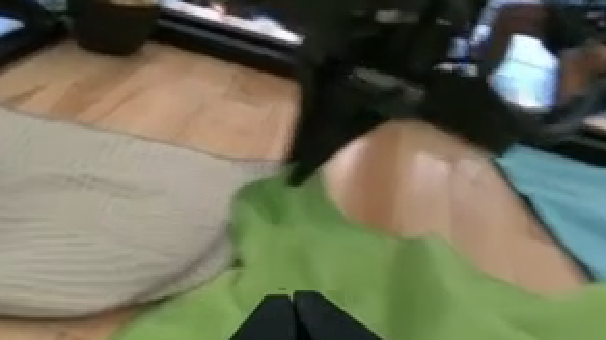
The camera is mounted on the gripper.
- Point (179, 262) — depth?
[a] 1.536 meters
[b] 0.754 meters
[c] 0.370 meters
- c
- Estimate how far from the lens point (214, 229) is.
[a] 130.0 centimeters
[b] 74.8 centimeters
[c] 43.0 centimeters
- c
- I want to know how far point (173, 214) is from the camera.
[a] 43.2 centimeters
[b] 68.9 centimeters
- a
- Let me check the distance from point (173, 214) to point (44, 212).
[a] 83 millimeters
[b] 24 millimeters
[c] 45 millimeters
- a
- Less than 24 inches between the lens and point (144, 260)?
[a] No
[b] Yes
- b
